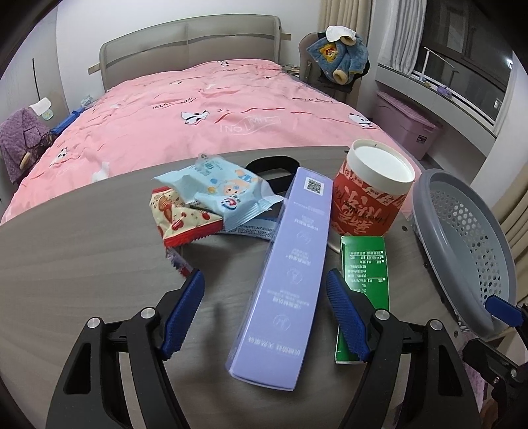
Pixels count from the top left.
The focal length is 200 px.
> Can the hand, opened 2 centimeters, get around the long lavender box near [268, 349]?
no
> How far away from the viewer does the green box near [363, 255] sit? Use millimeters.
114 millimeters
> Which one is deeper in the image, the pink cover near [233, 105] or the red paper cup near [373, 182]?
the pink cover
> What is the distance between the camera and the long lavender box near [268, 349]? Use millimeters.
78 millimeters
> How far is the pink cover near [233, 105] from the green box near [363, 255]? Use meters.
0.521 meters
